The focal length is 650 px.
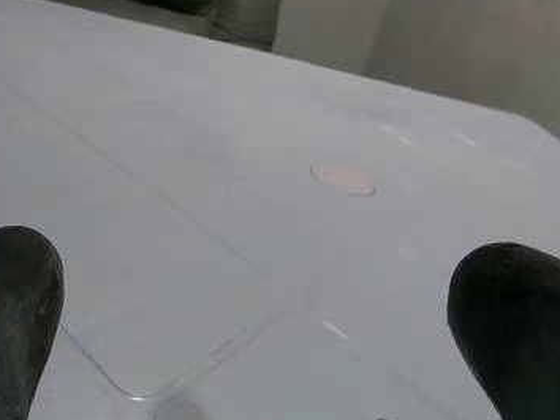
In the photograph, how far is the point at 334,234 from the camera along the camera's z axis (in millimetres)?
397

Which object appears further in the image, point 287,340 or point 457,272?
point 287,340

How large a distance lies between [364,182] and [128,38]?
13.82 inches

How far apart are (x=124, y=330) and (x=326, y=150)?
1.055 ft

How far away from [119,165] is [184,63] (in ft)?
1.017

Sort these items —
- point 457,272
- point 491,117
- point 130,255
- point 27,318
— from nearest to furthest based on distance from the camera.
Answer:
point 27,318
point 457,272
point 130,255
point 491,117

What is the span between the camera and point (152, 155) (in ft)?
1.392

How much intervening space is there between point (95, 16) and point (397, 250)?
525 mm

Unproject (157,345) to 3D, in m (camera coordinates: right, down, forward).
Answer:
(-0.048, 0.053, 0.249)

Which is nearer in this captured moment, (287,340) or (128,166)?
(287,340)

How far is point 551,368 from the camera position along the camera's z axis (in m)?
0.082

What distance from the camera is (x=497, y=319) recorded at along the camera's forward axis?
0.094 meters

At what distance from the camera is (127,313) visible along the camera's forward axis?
0.860ft

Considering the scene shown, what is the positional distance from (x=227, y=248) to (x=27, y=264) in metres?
0.252

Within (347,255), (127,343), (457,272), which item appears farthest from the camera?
(347,255)

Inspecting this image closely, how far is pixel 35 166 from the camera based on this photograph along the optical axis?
0.358 metres

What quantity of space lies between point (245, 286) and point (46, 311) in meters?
0.219

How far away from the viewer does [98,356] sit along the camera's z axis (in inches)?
9.19

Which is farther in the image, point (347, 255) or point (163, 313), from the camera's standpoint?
point (347, 255)

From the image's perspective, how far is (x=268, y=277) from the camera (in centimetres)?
32.4

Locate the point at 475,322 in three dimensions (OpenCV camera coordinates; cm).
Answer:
(2.9, 1.7, 10.0)

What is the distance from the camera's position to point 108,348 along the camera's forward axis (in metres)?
0.240

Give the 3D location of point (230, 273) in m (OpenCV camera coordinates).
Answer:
(-0.024, 0.031, 0.316)
